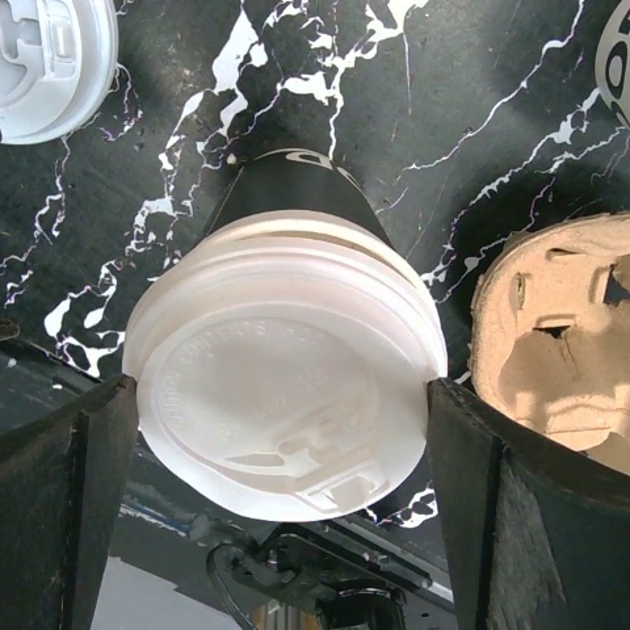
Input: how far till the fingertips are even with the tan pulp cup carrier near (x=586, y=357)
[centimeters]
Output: 8.2 cm.
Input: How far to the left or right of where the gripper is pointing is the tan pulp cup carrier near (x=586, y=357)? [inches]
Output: 5.7 in right.
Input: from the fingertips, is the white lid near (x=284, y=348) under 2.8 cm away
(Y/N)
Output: Y.
